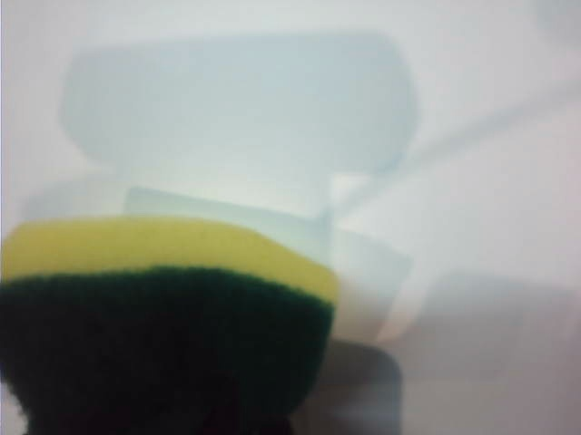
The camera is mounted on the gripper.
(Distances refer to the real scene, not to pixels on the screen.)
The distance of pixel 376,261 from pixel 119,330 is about 2.3 in.
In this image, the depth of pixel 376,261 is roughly 3.5 in.
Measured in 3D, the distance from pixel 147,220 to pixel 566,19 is 3.7 in.
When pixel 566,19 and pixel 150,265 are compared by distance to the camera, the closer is pixel 566,19.
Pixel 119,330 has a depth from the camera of 3.7 in.
